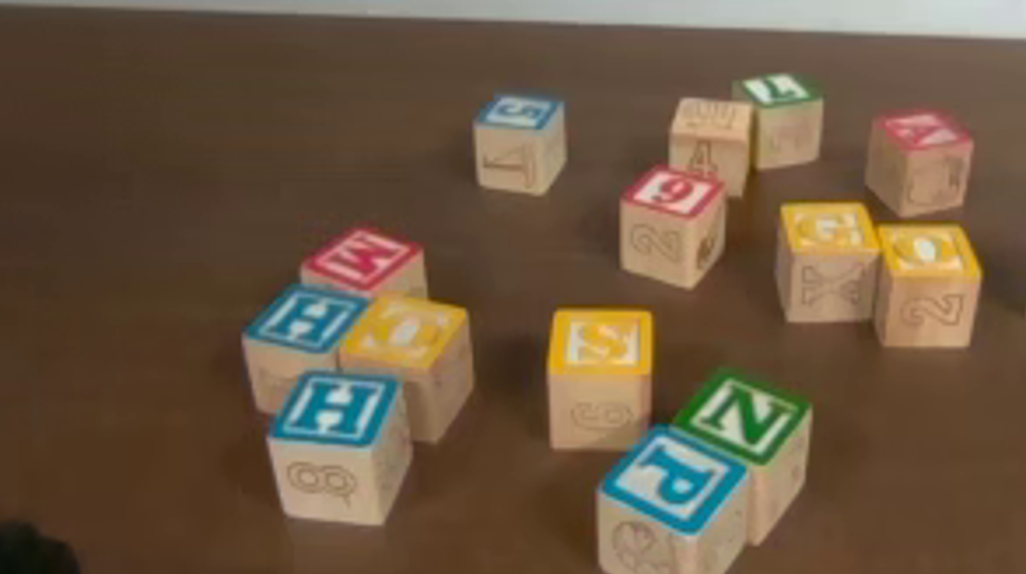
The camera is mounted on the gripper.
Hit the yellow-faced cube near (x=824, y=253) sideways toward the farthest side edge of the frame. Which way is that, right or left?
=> left
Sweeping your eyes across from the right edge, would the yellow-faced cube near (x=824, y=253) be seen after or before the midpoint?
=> before
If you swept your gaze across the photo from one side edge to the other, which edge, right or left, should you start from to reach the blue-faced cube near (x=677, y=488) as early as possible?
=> right
